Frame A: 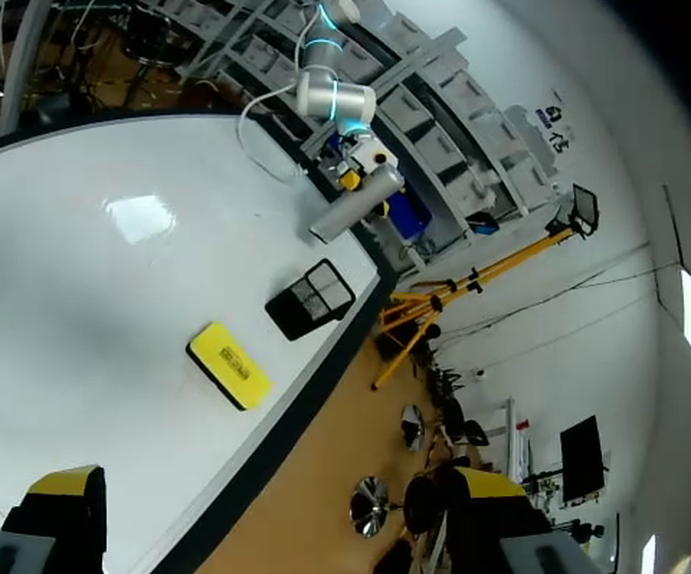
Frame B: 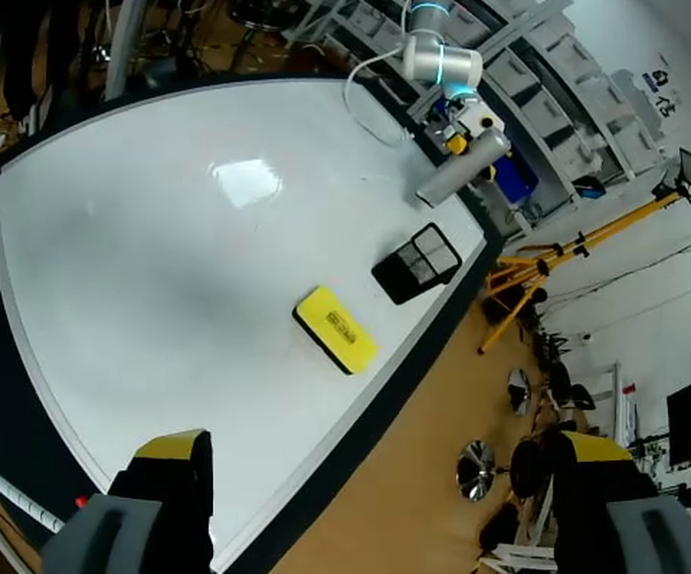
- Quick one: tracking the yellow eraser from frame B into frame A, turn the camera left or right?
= left
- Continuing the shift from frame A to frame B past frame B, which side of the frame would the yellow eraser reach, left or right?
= right
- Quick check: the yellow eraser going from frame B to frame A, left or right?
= left
